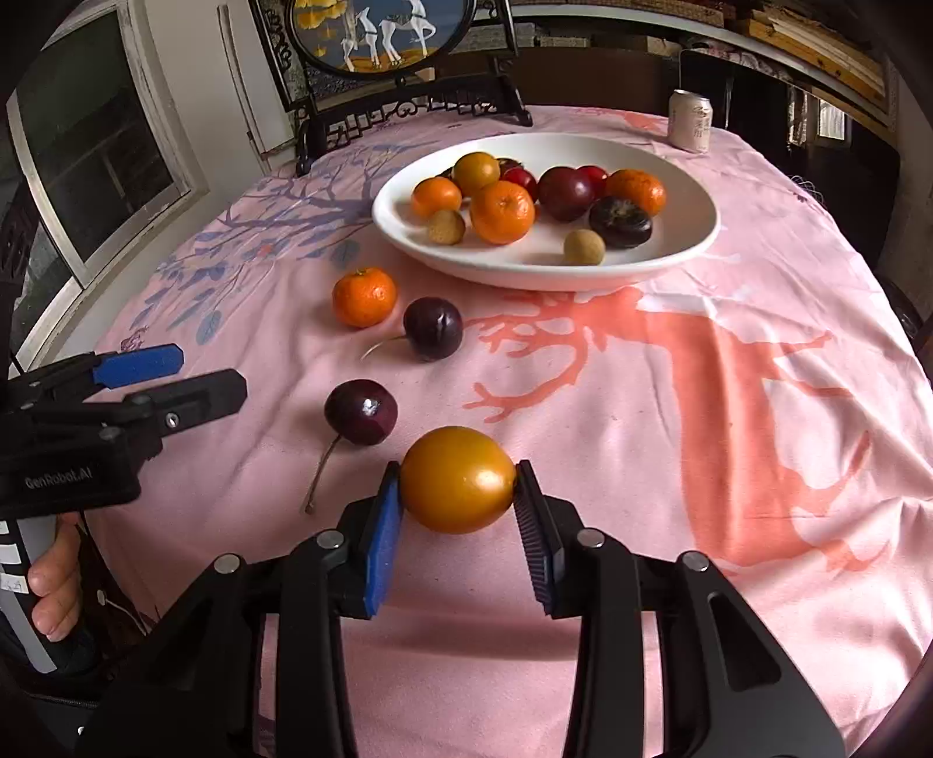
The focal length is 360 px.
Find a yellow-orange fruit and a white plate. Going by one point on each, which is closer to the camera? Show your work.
Yellow-orange fruit: pixel (458, 480), depth ~ 10.3 cm
White plate: pixel (671, 257), depth ~ 14.8 cm
Compare the depths: 10.3 < 14.8
Closer: yellow-orange fruit
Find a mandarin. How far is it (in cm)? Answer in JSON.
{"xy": [365, 296], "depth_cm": 18.3}
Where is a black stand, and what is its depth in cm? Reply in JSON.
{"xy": [403, 111], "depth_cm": 48.2}
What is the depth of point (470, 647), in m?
0.094
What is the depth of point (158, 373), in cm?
15.3
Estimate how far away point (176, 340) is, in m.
0.238
